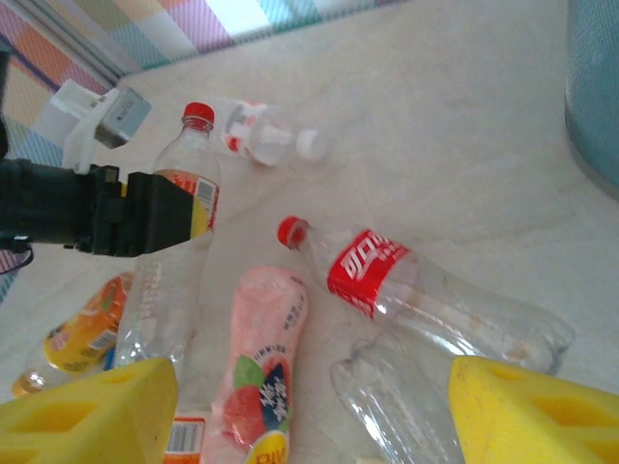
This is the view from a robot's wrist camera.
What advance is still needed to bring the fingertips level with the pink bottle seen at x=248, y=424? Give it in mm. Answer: 118 mm
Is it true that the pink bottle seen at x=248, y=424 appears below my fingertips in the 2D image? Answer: yes
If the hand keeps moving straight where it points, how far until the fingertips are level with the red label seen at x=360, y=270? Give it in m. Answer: 0.180 m
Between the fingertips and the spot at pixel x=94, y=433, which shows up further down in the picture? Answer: the spot at pixel x=94, y=433
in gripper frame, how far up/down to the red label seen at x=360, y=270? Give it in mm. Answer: down: 81 mm
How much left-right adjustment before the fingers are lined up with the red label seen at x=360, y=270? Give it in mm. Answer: right: 40 mm
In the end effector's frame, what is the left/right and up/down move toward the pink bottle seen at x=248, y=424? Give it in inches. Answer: left: 1.7 in / down: 6.9 in
